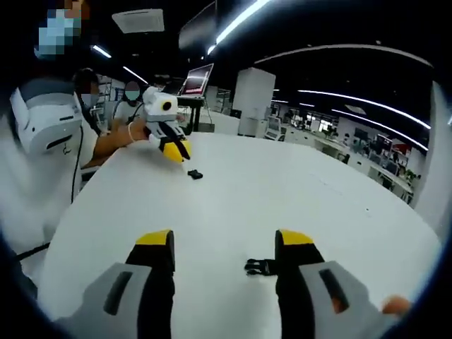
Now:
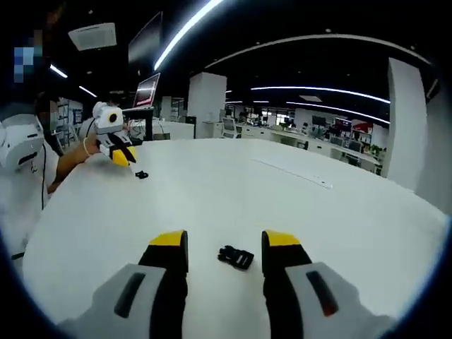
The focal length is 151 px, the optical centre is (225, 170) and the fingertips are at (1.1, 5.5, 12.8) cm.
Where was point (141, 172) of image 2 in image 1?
[195, 171]
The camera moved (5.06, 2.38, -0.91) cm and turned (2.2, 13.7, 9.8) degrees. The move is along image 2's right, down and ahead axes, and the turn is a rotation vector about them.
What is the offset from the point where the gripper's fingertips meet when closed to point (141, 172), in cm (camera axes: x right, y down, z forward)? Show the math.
In image 1: (195, 171)
Lens distortion: too large to triangulate
Depth ≈ 29.0 cm
Right of the camera ≈ -18.2 cm
Down from the camera ≈ 0.5 cm
Offset = (right, down, depth) - fingertips = (-18.2, 0.5, 29.0) - (1.1, 5.5, 12.8) = (-19.3, -5.0, 16.2) cm
Would the fingertips close on that exact spot? no
